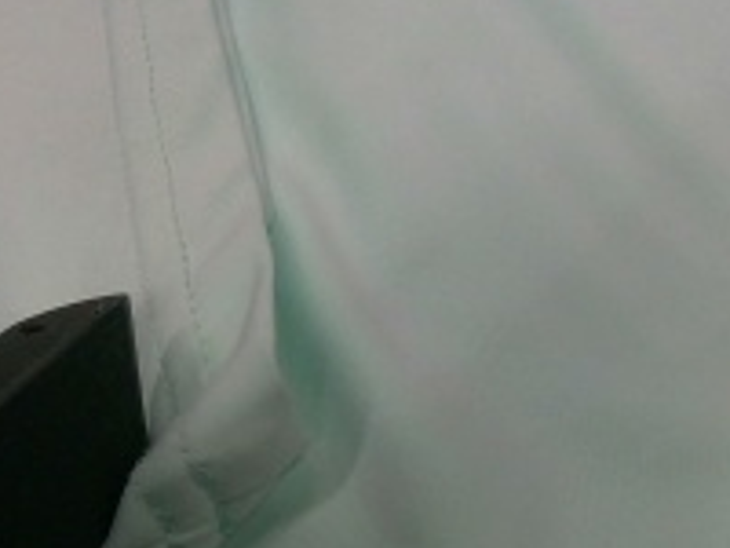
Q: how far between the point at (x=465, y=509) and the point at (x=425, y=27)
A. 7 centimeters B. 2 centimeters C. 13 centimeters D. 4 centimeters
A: A.
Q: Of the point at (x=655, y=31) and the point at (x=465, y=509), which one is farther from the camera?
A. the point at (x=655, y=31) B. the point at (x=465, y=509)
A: A.
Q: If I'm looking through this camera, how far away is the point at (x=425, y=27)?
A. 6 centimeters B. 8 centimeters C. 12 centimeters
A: C.
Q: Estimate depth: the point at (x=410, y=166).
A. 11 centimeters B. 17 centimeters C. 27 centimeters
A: A.
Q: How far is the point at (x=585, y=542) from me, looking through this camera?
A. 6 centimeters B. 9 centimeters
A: B.
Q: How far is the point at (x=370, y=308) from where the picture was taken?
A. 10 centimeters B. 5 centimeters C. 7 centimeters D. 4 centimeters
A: A.
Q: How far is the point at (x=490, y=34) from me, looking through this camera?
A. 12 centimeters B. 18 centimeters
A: A.
